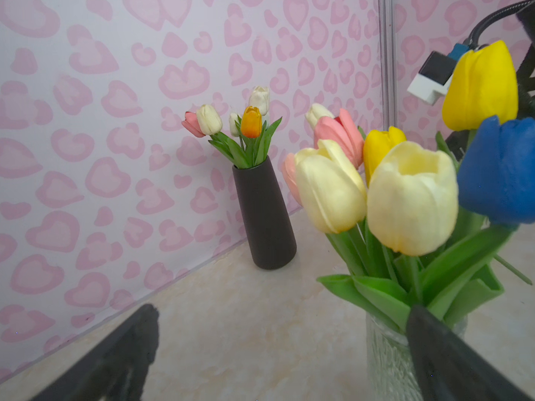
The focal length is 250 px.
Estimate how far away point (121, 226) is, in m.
0.507
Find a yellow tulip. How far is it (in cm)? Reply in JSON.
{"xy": [482, 95], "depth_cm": 13.1}
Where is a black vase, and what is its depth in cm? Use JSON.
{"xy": [269, 233], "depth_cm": 48.7}
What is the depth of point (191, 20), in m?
0.501
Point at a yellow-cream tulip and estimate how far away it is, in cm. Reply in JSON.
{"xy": [413, 188], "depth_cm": 8.9}
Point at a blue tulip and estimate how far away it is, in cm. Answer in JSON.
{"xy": [504, 172], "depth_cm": 10.5}
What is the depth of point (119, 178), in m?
0.489
